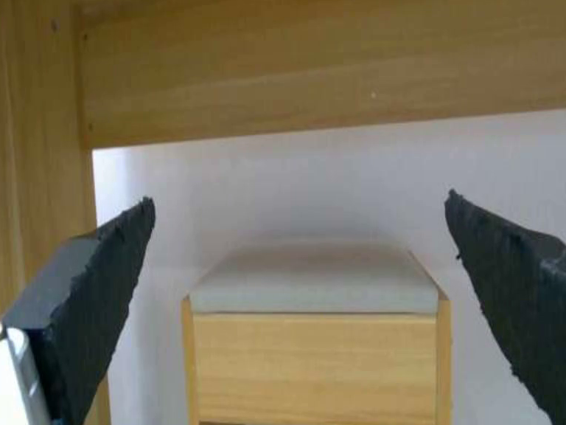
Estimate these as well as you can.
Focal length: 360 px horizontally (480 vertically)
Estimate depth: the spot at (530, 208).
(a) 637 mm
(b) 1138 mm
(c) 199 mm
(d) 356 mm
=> (a)
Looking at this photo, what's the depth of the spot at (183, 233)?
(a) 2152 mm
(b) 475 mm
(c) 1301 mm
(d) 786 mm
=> (d)
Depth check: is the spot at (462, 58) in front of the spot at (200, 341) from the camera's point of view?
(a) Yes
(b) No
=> (b)
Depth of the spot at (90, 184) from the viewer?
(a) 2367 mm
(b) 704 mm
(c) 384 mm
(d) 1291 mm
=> (b)
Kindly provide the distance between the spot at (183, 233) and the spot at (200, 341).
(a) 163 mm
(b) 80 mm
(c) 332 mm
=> (c)
